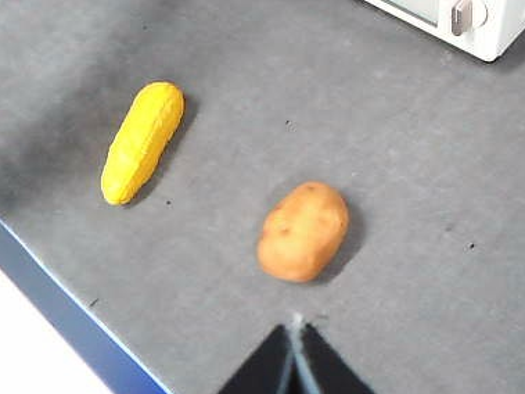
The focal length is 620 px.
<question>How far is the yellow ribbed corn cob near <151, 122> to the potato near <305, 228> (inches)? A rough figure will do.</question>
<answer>8</answer>
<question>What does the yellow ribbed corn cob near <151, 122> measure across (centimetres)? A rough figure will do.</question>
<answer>4</answer>
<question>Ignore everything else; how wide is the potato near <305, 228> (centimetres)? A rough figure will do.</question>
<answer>6</answer>
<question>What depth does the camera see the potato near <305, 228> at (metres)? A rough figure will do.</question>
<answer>0.49</answer>
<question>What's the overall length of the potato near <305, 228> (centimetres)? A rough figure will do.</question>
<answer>9</answer>
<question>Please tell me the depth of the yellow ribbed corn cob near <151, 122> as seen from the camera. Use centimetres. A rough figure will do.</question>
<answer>58</answer>
